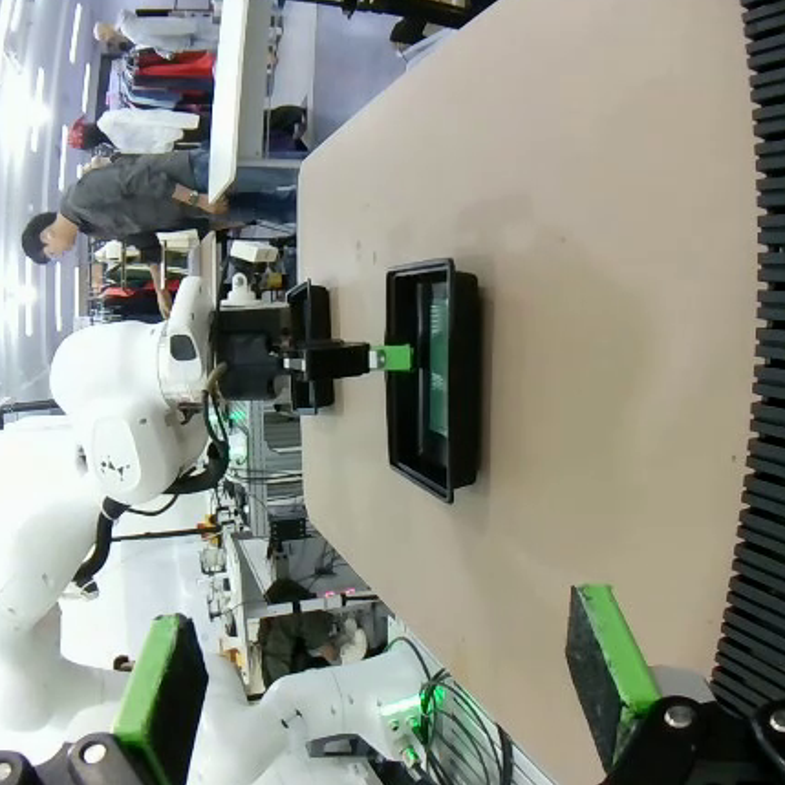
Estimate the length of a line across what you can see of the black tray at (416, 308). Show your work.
Real span: about 19.7 cm
Edge pixels: (432, 262), (432, 493)
Span in the image = 493 - 262 = 231 px
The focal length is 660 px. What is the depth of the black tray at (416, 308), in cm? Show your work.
Distance = focal length * real span / span in the image = 660 * 19.7 / 231 = 56.3 cm
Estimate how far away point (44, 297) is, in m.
5.957
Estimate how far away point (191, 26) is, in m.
4.909
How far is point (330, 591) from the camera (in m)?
2.879
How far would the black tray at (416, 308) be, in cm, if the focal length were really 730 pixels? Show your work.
Distance = focal length * real span / span in the image = 730 * 19.7 / 231 = 62.3 cm
